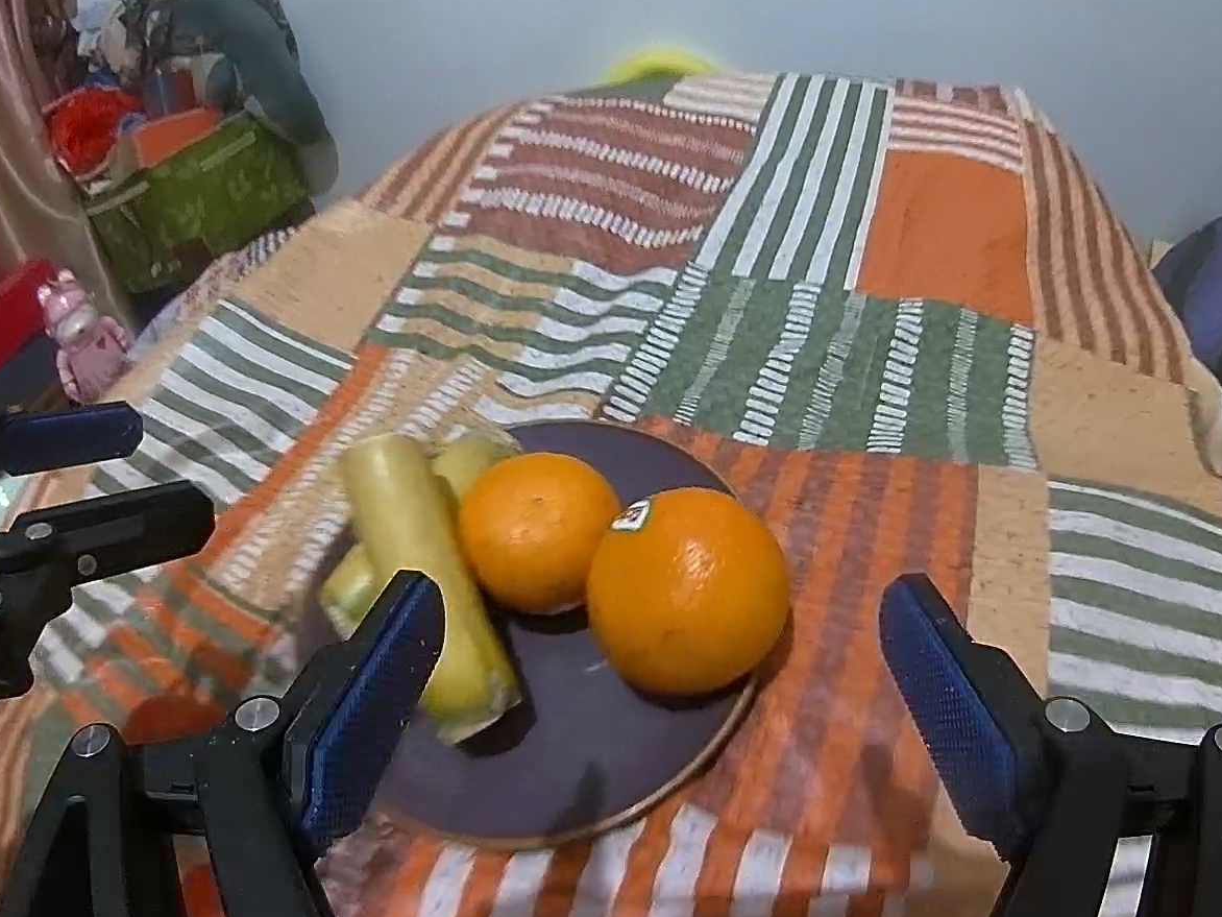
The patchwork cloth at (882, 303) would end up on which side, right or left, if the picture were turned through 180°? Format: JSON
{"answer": "left"}
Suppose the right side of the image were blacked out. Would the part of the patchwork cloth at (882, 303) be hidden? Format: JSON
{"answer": "yes"}
